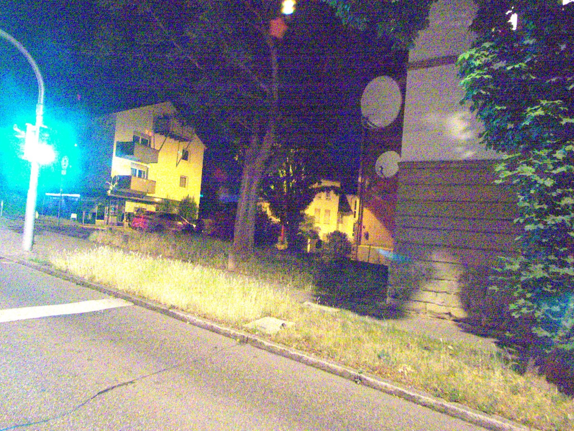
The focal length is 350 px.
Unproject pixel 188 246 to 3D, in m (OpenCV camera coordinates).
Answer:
(-3.48, 1.06, 12.32)

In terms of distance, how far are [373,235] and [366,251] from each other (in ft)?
3.39

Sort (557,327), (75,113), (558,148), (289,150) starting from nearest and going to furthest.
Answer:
1. (557,327)
2. (558,148)
3. (289,150)
4. (75,113)

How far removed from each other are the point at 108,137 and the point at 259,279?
26.1m

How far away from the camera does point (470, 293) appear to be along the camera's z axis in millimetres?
6663

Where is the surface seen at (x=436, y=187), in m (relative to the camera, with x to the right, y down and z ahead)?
(2.92, -0.52, 7.14)

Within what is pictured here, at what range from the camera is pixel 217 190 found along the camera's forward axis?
70.1 meters

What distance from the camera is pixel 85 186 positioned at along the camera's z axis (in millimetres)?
30126

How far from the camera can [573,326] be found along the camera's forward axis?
12.2ft

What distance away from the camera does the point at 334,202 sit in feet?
141

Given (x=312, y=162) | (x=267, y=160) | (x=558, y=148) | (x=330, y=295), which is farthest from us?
(x=312, y=162)

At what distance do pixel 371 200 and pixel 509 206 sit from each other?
1562cm

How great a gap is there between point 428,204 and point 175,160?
1229 inches

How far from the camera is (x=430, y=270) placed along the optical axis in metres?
7.01

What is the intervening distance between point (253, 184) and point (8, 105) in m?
22.4

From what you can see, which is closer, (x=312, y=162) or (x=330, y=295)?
(x=330, y=295)

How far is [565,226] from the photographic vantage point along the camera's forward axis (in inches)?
150

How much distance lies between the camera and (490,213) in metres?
6.67

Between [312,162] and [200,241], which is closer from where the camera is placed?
[200,241]

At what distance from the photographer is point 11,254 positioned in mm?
8363

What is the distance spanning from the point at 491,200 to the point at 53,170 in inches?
1450

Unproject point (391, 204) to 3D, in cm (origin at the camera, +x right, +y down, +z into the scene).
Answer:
(590, -60, 2042)

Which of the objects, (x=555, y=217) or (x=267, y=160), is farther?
(x=267, y=160)
